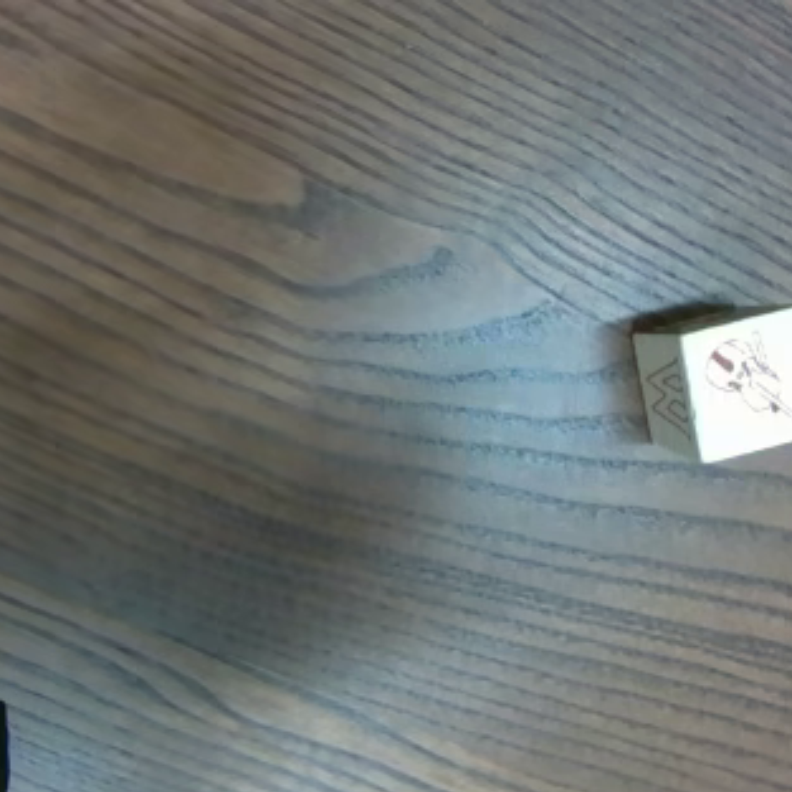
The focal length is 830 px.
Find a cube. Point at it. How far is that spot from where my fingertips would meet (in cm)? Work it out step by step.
Where the fingertips would meet: at (374, 748), depth ≈ 9.5 cm
Cube: at (724, 363), depth ≈ 18.7 cm
Forward = object depth - fingertip depth = 18.7 - 9.5 = 9.2 cm
Right of the fingertips ≈ 7.9 cm
Down from the fingertips ≈ -5.5 cm
Distance = sqrt(forward^2 + right^2 + down^2) = sqrt(9.2^2 + 7.9^2 + (-5.5)^2) = 13.3 cm
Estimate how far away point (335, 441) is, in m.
0.212
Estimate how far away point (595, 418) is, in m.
0.218
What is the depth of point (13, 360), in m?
0.201
